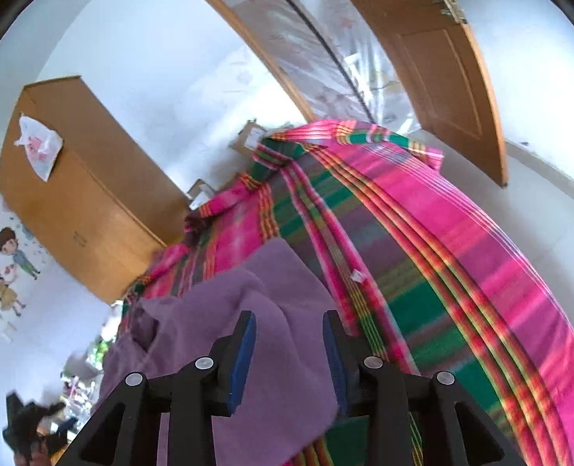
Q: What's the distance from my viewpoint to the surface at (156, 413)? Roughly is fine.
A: Approximately 6 centimetres
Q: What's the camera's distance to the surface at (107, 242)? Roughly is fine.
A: Approximately 108 centimetres
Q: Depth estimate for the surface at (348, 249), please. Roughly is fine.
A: Approximately 24 centimetres
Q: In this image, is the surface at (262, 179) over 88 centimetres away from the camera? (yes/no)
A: No
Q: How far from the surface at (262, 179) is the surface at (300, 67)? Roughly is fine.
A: Approximately 140 centimetres
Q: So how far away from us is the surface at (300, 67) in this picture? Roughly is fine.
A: Approximately 142 centimetres
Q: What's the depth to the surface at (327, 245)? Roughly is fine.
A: Approximately 27 centimetres
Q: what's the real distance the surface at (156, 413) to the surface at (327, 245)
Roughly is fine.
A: Approximately 23 centimetres
